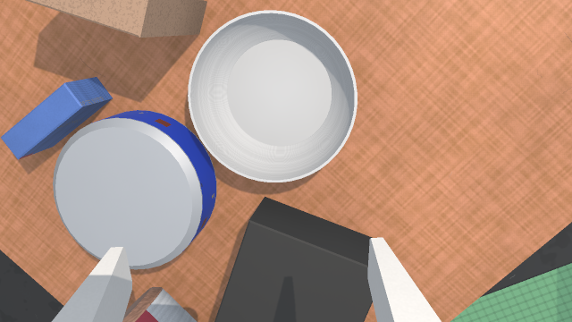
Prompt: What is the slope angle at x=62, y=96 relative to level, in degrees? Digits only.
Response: 0

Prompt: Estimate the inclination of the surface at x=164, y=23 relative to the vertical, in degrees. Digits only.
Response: 0

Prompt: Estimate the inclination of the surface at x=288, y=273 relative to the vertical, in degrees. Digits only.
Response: 90

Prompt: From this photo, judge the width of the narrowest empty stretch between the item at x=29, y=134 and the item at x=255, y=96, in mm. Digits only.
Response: 55

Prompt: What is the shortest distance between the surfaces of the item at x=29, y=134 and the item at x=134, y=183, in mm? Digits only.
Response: 7

